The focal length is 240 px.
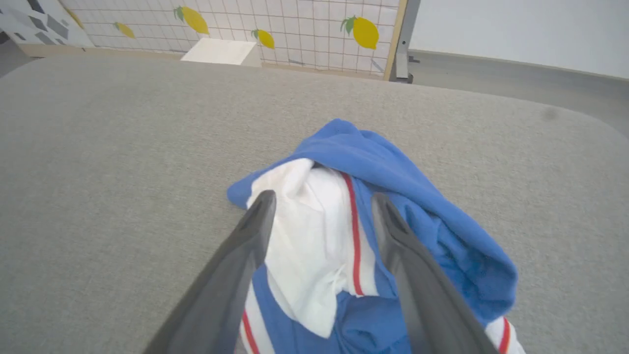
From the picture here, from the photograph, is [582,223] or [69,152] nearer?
[582,223]

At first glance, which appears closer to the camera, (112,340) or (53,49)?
(112,340)

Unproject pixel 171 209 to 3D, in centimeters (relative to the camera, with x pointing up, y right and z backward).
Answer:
(-3.0, -12.6, -21.2)

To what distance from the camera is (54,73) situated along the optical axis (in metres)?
0.361

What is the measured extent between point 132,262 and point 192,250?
0.047 m

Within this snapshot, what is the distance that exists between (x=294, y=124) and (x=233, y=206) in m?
0.112

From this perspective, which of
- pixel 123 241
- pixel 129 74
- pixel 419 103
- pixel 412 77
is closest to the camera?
pixel 123 241

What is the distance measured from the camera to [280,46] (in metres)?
0.746

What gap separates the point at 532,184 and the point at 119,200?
1.281 feet

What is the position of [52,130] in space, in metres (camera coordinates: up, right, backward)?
(0.055, -0.317, -0.279)

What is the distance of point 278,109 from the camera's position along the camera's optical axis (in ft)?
0.935

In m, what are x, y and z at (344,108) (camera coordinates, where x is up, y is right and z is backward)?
(0.078, 0.036, -0.283)

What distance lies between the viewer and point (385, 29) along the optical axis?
626mm

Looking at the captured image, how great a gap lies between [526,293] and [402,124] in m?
0.185

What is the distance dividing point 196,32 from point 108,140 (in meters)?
0.684

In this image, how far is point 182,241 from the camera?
0.637 ft

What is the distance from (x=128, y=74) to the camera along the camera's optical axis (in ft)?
1.119

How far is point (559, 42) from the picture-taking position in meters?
0.632

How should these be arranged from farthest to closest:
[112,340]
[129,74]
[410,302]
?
[129,74] > [112,340] > [410,302]

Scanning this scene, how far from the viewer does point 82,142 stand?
263 millimetres

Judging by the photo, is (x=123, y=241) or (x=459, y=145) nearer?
(x=123, y=241)

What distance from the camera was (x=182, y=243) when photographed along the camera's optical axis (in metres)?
0.194

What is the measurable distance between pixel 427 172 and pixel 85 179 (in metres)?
0.337
